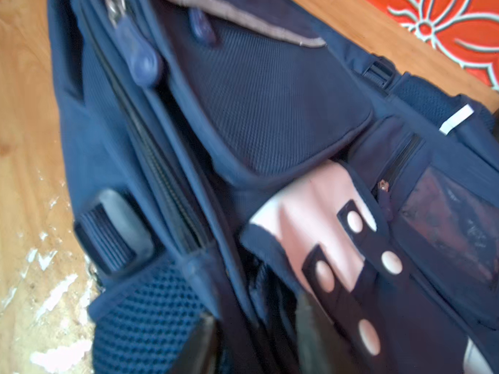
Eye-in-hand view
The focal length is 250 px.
Would the gripper still be short of the metal zipper slider at (144, 61) after advancing 84 millimetres in the direction it points? True or false?
Answer:
false
What's the horizontal offset of the metal zipper slider at (144, 61) from the tool tip in this view? I need it in millimeters.
Answer:
left by 46
How far to the side of the end effector does the bag at (311, 231) lie? I need it in millimeters.
Answer:
right by 29
How much approach distance remains between the fingertips and the bag at (311, 231)? I need it in millimeters. Digits only.
Answer:
45
